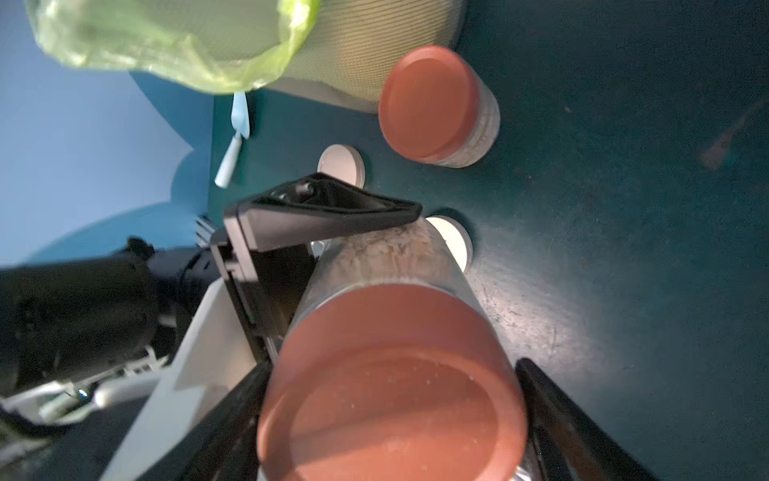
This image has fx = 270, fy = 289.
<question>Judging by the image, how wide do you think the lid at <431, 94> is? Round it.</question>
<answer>8cm.</answer>
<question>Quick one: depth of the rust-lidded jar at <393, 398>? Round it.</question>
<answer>7cm.</answer>
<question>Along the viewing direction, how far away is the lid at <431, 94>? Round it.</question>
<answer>21cm.</answer>
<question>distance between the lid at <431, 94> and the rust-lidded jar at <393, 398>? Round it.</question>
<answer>20cm.</answer>
